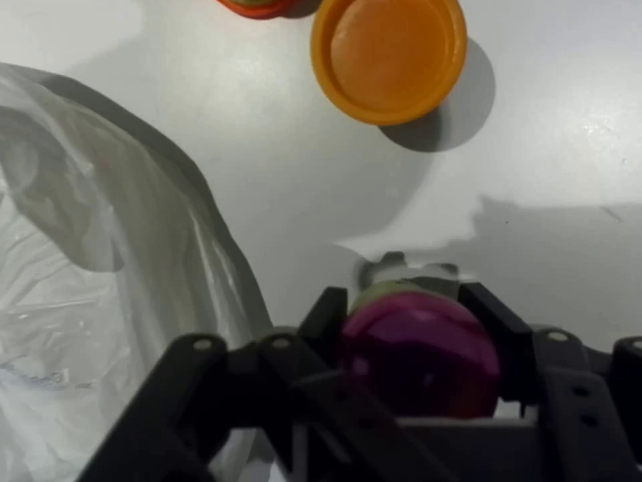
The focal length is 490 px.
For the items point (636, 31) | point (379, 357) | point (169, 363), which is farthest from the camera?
point (636, 31)

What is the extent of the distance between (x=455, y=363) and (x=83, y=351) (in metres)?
0.215

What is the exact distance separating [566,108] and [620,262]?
0.073m

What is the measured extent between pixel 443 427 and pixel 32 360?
0.833ft

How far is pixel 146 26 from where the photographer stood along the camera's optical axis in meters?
0.230

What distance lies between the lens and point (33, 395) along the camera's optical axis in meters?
0.274

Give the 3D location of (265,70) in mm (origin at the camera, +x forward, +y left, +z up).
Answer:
(226, 25, 78)

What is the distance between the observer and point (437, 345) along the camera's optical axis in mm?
128

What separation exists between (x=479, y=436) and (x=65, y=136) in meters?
0.173

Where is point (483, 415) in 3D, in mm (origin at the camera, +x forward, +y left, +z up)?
(125, -41, -44)

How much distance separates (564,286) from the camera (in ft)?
0.745

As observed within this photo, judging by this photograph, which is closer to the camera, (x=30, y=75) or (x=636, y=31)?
(x=636, y=31)

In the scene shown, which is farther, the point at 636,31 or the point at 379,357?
the point at 636,31

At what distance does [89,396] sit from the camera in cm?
26.9

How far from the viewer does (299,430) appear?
0.328ft

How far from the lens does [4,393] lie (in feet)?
0.906

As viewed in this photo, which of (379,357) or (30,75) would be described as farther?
(30,75)

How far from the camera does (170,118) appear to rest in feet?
0.779

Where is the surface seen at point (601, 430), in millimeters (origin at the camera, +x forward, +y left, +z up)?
(85, -48, -33)

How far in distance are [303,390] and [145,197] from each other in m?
0.140

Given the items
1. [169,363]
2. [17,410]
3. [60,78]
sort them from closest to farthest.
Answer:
[169,363]
[60,78]
[17,410]

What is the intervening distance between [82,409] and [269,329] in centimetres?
11.9

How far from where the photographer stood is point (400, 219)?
9.12 inches
